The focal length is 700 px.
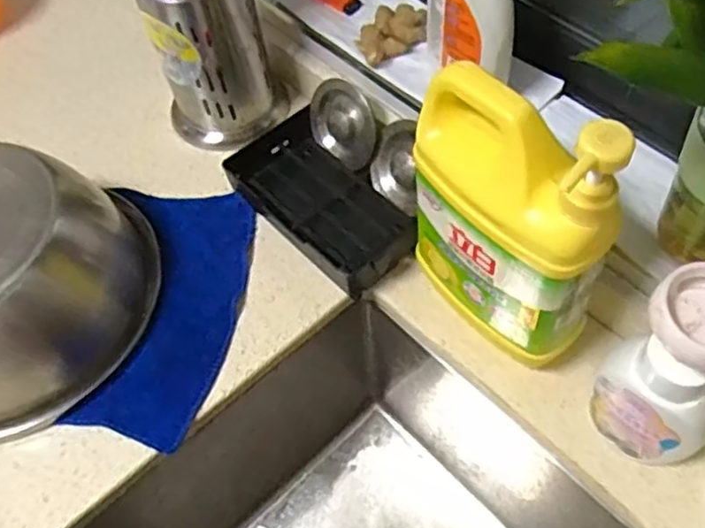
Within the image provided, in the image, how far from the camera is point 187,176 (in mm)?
705

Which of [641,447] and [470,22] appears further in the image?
[470,22]

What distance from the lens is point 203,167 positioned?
2.324 ft

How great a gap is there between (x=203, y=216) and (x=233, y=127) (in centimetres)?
10.9

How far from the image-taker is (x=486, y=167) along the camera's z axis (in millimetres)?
435

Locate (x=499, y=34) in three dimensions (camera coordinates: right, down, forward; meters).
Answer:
(0.116, -0.181, 0.544)

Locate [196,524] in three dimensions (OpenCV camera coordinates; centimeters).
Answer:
(-14.2, 23.9, 66.3)

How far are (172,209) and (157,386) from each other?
179 mm

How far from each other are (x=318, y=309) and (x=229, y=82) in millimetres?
239

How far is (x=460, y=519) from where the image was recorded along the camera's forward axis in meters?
0.71

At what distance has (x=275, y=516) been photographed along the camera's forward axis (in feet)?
2.38

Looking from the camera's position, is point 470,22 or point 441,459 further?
point 441,459

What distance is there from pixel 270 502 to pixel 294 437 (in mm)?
74

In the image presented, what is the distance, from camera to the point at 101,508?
0.55 metres

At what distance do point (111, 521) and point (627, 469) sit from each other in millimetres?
393

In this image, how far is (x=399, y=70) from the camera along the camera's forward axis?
0.65 metres

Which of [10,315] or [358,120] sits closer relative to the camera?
[10,315]

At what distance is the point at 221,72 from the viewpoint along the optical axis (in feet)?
2.18

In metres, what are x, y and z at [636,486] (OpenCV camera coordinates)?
(0.205, 0.161, 0.495)

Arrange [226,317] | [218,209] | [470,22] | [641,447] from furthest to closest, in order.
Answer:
[218,209] > [226,317] > [470,22] > [641,447]

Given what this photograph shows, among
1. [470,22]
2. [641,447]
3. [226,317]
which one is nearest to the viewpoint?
[641,447]

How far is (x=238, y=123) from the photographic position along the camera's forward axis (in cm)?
71.6

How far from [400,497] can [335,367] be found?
0.519ft
